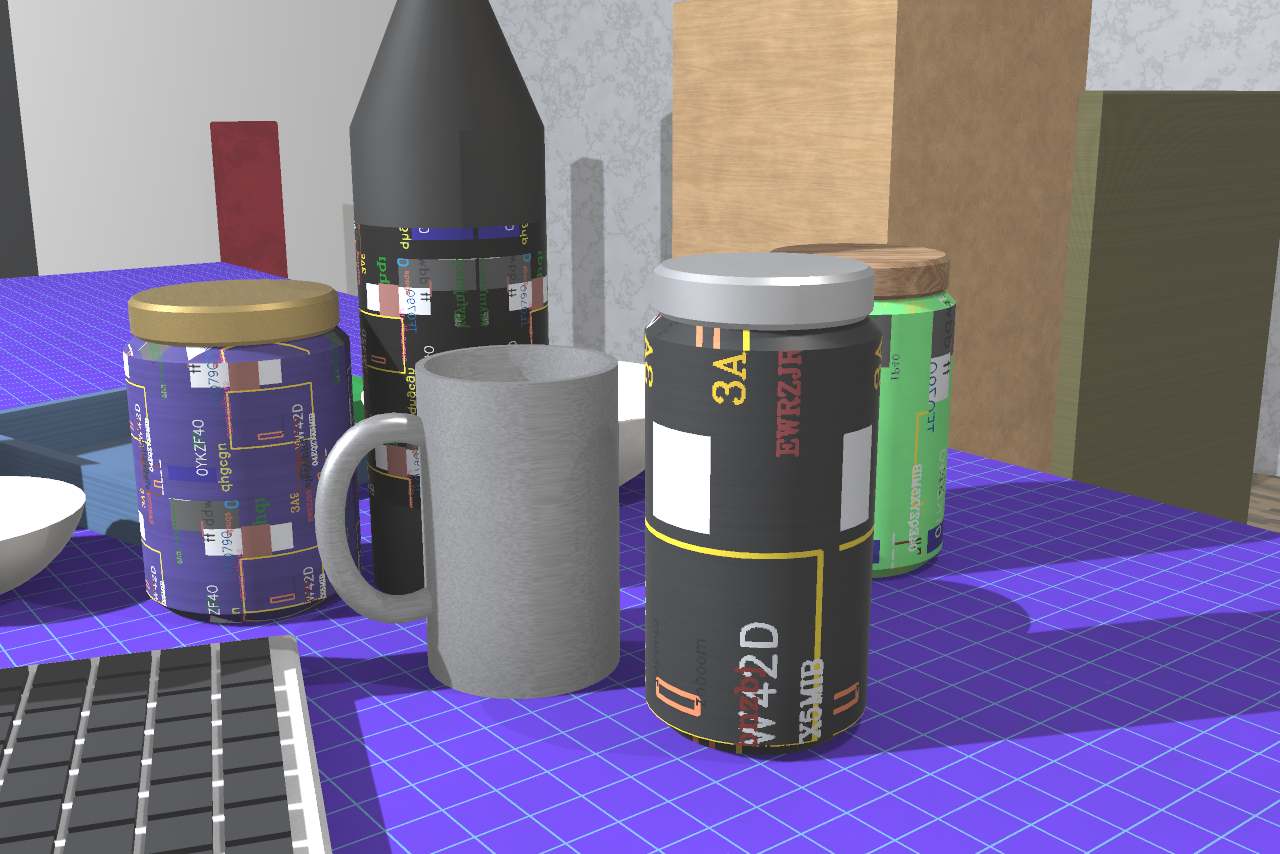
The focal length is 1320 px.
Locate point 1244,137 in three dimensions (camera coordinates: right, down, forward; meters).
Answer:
(0.910, -0.436, 1.980)

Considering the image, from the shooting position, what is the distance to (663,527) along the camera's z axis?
0.400 metres

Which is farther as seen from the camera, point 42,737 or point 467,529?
point 467,529

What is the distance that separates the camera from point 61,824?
13.47 inches

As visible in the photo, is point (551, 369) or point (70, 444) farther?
point (70, 444)

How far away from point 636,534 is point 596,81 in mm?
3605

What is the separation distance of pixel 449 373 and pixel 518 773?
0.485 ft

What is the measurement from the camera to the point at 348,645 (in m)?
0.489

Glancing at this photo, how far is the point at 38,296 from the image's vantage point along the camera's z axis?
1.355 meters

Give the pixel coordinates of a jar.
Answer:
(237, 443)

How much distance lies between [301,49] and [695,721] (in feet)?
11.926

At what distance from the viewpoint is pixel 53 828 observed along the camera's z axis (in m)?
0.335

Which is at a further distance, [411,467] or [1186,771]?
[411,467]

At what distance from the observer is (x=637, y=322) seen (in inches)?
162.84

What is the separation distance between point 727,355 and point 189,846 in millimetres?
190

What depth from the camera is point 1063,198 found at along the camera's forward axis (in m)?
2.286

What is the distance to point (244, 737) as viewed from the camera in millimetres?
383

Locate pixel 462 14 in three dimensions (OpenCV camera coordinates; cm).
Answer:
(-6.6, -15.4, 49.1)
